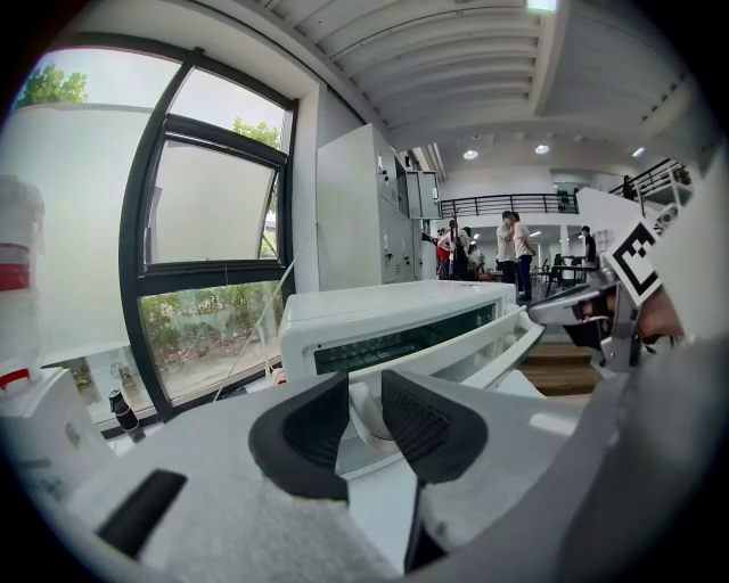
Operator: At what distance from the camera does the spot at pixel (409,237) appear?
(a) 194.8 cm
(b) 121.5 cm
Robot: b
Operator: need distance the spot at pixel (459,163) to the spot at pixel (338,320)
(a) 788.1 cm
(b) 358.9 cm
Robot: a
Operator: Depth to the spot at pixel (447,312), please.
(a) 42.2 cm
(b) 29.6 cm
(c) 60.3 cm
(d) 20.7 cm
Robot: d
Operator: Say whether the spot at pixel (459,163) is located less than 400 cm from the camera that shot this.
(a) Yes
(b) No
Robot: b
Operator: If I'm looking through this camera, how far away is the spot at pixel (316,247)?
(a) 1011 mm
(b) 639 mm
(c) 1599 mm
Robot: a
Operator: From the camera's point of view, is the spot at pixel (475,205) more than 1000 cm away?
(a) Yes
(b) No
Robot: b
